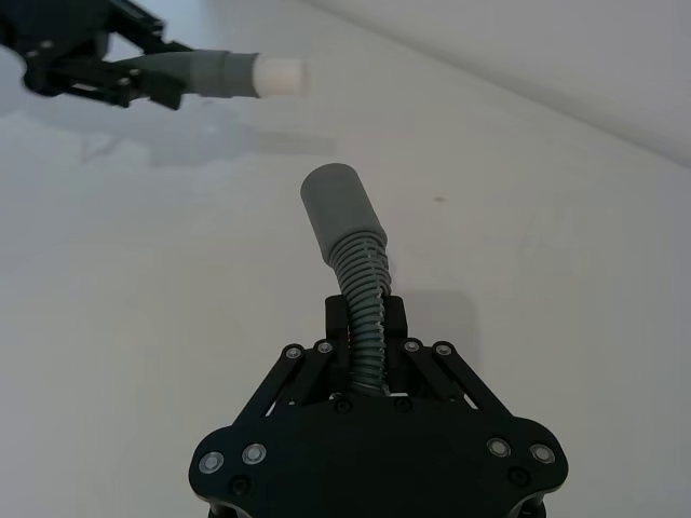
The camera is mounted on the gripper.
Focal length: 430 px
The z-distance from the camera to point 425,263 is 27.5 cm.
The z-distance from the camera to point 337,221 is 17.3 cm.
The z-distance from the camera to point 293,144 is 35.8 cm.
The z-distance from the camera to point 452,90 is 38.6 cm.
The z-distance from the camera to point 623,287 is 25.1 cm.
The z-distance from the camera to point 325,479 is 9.7 cm.
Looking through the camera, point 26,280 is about 28.7 cm away.
